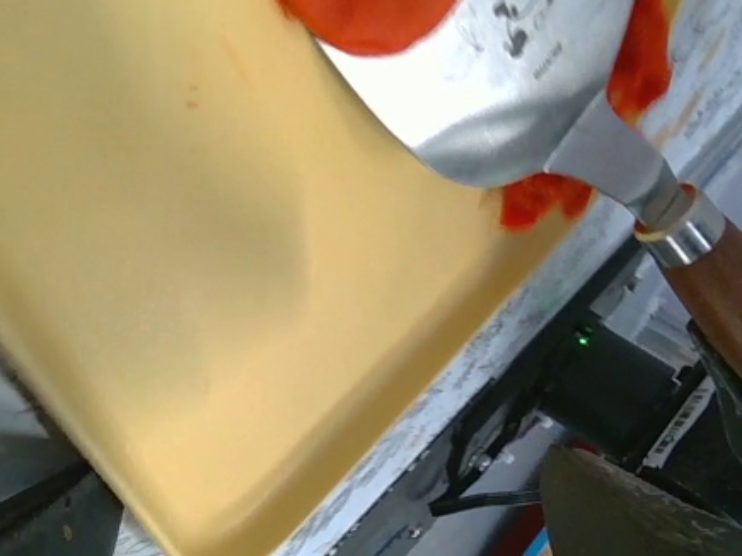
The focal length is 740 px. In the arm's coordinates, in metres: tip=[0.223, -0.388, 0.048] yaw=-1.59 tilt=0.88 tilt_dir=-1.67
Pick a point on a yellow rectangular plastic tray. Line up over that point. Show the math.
Yellow rectangular plastic tray: pixel (227, 273)
Spot straight below the gripper: (219, 379)
Gap right in the picture ≈ 0.006 m
Gap up in the picture ≈ 0.028 m
Picture right, in the arm's axes = (cos(yaw), sin(yaw)) = (cos(-1.59), sin(-1.59)) = (-0.019, -1.000)
Picture up, in the arm's axes = (-sin(yaw), cos(yaw)) = (1.000, -0.019)
Move = gap right · picture right + gap up · picture up = 0.006 · (-0.019, -1.000) + 0.028 · (1.000, -0.019) = (0.028, -0.007) m
Goal = tip + move = (0.223, -0.388) + (0.028, -0.007) = (0.251, -0.395) m
Length of the move = √(0.028² + (-0.007)²) = 0.029 m
Lined up already (within 0.02 m)? 0.029 ≥ 0.02, so no
